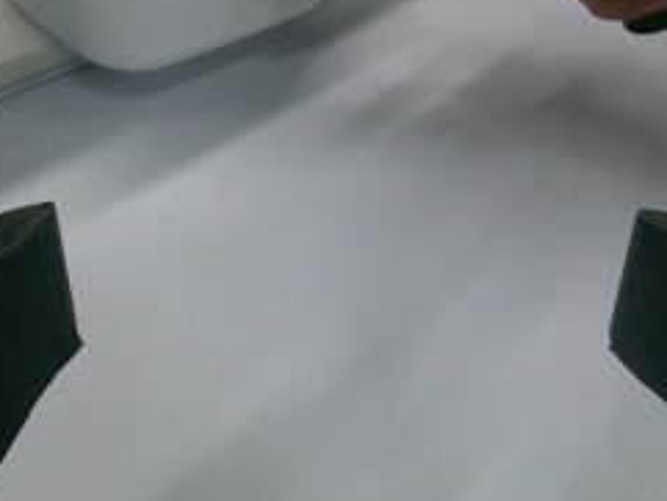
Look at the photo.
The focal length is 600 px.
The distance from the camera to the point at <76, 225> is 7.3 inches.
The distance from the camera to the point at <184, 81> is 9.5 inches.
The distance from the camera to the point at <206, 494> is 5.5 inches.
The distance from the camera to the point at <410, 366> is 6.8 inches.
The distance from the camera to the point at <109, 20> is 7.6 inches.
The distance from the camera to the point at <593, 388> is 7.0 inches.
